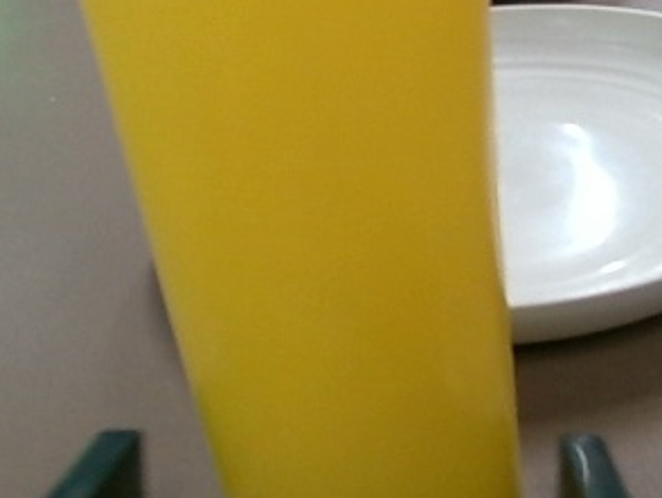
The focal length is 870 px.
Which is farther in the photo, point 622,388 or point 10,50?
point 10,50

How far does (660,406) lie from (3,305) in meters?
0.18

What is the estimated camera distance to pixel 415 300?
10.3 centimetres

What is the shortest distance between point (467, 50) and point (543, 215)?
0.514 ft

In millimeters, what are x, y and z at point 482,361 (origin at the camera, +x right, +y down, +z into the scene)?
(20, 15, 115)

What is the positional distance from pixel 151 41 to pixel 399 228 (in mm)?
33

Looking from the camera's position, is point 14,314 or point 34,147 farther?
point 34,147

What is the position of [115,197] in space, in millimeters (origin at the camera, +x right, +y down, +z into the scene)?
(-74, -19, 310)

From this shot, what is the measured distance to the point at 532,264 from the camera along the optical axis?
0.727 feet

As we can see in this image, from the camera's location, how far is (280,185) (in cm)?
9.2

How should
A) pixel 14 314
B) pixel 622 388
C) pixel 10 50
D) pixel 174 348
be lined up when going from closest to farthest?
pixel 622 388 < pixel 174 348 < pixel 14 314 < pixel 10 50

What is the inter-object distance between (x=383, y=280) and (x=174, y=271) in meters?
0.03

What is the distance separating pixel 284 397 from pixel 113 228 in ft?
0.64

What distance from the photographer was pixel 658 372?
19.3 centimetres

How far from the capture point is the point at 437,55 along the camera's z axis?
0.09 metres

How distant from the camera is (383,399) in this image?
10.9cm

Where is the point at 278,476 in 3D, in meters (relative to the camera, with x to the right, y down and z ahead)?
(-0.007, 0.029, 0.118)

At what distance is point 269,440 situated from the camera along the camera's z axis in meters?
0.12

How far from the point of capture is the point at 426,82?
9.0cm

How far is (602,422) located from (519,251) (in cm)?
5.7

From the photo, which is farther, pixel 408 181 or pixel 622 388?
pixel 622 388

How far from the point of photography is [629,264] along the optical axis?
0.21 m

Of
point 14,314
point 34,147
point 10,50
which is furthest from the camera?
point 10,50
